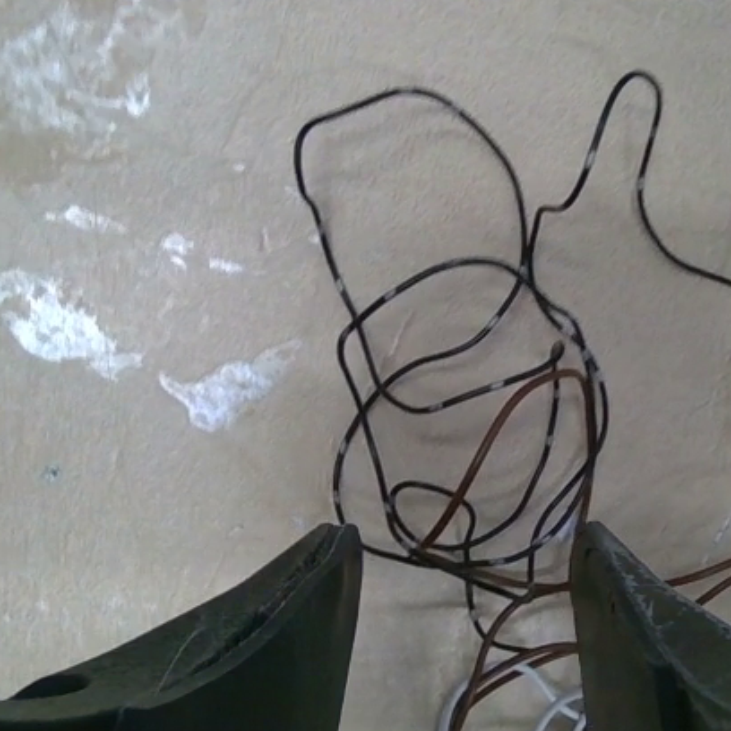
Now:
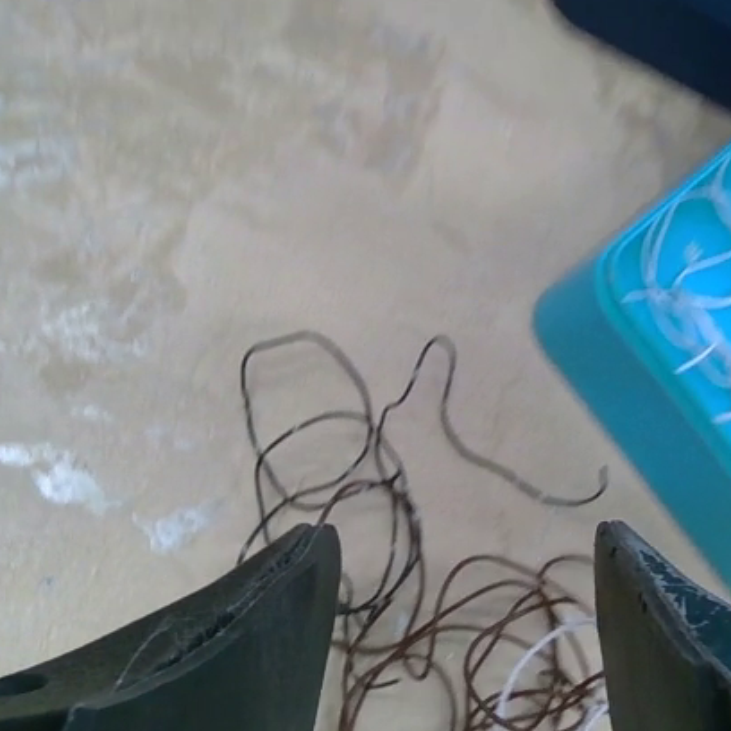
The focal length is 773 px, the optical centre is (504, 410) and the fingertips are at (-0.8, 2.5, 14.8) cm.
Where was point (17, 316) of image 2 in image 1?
out of view
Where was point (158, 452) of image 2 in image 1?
[186, 277]
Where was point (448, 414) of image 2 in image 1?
[650, 203]
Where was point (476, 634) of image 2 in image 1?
[676, 545]
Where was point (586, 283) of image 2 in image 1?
out of view
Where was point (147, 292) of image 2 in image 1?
out of view
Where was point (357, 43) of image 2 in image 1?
out of view
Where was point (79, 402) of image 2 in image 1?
[56, 200]
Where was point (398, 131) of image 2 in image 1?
out of view
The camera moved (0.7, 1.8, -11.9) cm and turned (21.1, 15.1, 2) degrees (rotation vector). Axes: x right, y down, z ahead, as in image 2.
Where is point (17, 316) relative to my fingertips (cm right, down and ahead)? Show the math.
Same point in image 1: out of view, so can't triangulate
Estimated depth ≈ 25.2 cm
Right of the camera ≈ -16.1 cm
Down from the camera ≈ -3.1 cm
Offset = (right, down, depth) - fingertips = (-16.1, -3.1, 25.2) - (-0.8, 2.5, 14.8) = (-15.3, -5.6, 10.4) cm
Would the fingertips close on that exact spot? no
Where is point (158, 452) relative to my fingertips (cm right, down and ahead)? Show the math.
Same point in image 1: (186, 277)
Lens distortion: small
With the camera's turn undone = (186, 277) rotated by (-21.1, -15.1, -2) degrees = (-94, 586)
Shift in x = -94 - 158 = -252 px
Pixels from centre = -94 - 504 = -598 px
Depth = (focal length · move right - pixels from centre · move ahead) / shift = (773 · 0.7 - (-598) · (-11.9)) / (-252) = (541.1 - 7116.2) / (-252) = -6575.1 / (-252) = 26.1 cm
Right of the camera = (x - centre x) · depth / focal length = (158 - 504) · 26.1 / 773 = -11.7 cm
Down from the camera = (y - centre y) · depth / focal length = (452 - 410) · 26.1 / 773 = 1.4 cm
Offset = (right, down, depth) - fingertips = (-11.7, 1.4, 26.1) - (-0.8, 2.5, 14.8) = (-10.9, -1.1, 11.3) cm
Would the fingertips close on that exact spot? no
